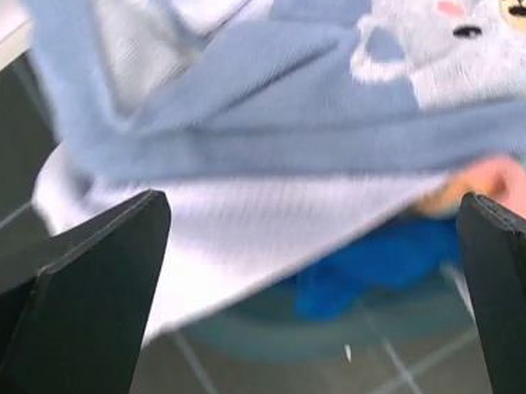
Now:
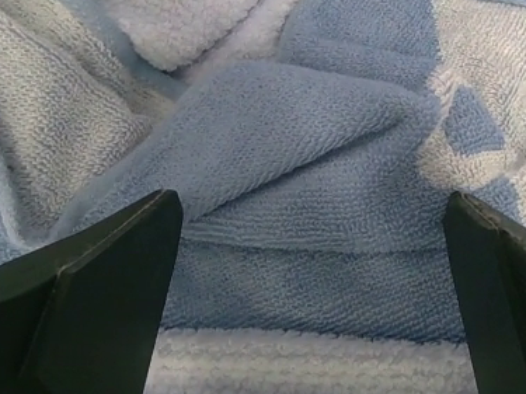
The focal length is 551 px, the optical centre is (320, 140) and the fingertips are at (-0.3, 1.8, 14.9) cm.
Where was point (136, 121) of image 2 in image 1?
[181, 60]
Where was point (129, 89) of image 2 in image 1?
[177, 42]
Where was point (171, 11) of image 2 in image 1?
out of view
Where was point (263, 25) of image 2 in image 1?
[261, 4]
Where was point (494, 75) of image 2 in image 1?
[405, 23]
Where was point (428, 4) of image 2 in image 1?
out of view
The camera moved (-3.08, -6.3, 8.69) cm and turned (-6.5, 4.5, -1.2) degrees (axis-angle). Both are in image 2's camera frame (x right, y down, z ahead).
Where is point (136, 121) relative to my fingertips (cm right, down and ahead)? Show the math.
Same point in image 1: (181, 60)
Lens distortion: small
Without the rotation = (181, 60) rotated by (6.5, -4.5, 1.2) degrees = (132, -11)
Shift in y = -11 - 121 = -132 px
Pixels from centre = -11 - 140 = -151 px
Depth = (focal length · move down - pixels from centre · move ahead) / shift = (551 · (-6.3) - (-151) · 8.69) / (-132) = (-3471.3 - (-1312.19)) / (-132) = -2159.11 / (-132) = 16.4 cm
Right of the camera = (x - centre x) · depth / focal length = (136 - 320) · 16.4 / 551 = -5.5 cm
Down from the camera = (y - centre y) · depth / focal length = (121 - 140) · 16.4 / 551 = -0.6 cm
From the fingertips = (right, down, depth) - fingertips = (-5.5, -0.6, 16.4) - (-0.3, 1.8, 14.9) = (-5.2, -2.4, 1.5) cm
Would the fingertips close on that exact spot? no
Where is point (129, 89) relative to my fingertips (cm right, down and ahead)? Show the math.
Same point in image 1: (177, 42)
Lens distortion: small
Without the rotation = (177, 42) rotated by (6.5, -4.5, 1.2) degrees = (128, -31)
Shift in y = -31 - 89 = -120 px
Pixels from centre = -31 - 140 = -171 px
Depth = (focal length · move down - pixels from centre · move ahead) / shift = (551 · (-6.3) - (-171) · 8.69) / (-120) = (-3471.3 - (-1485.99)) / (-120) = -1985.31 / (-120) = 16.5 cm
Right of the camera = (x - centre x) · depth / focal length = (129 - 320) · 16.5 / 551 = -5.7 cm
Down from the camera = (y - centre y) · depth / focal length = (89 - 140) · 16.5 / 551 = -1.5 cm
From the fingertips = (right, down, depth) - fingertips = (-5.7, -1.5, 16.5) - (-0.3, 1.8, 14.9) = (-5.4, -3.3, 1.6) cm
Would the fingertips close on that exact spot? no
